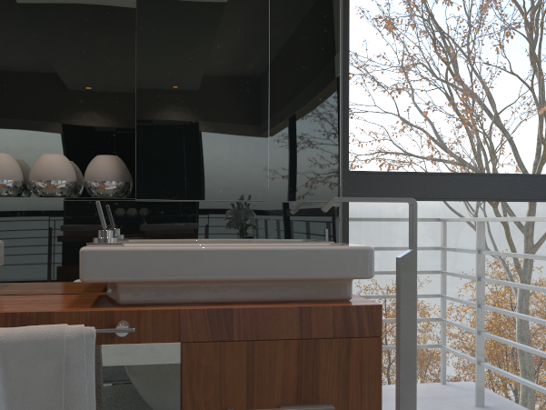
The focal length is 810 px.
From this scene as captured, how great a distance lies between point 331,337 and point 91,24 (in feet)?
4.30

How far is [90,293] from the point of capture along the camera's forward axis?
2403 millimetres

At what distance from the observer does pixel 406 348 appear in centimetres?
225

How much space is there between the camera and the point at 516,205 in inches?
202

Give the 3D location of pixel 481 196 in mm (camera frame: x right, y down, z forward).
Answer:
(683, -27, 2607)

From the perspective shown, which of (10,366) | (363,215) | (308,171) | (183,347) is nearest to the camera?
(10,366)

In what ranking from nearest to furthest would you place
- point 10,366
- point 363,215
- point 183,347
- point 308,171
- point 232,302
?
point 10,366 < point 183,347 < point 232,302 < point 308,171 < point 363,215

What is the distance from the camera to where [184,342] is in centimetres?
198

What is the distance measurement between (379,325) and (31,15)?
1.48m

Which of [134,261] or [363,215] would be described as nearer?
[134,261]

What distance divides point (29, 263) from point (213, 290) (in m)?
0.62

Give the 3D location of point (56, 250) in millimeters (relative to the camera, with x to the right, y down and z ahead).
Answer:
(-626, 133, 2393)

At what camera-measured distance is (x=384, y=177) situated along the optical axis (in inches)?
101

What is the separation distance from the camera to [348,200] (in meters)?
2.23

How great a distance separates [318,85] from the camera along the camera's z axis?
251cm

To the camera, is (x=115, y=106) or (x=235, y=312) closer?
(x=235, y=312)

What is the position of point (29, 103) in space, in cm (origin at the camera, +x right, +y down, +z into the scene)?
(-76, -32, 260)

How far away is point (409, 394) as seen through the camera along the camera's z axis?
2.25 meters

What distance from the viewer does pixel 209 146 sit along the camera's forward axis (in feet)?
8.02

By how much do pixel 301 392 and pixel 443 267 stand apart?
658 centimetres

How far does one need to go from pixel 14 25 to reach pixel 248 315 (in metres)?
1.27

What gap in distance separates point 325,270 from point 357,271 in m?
0.09

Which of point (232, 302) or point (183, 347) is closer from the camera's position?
point (183, 347)
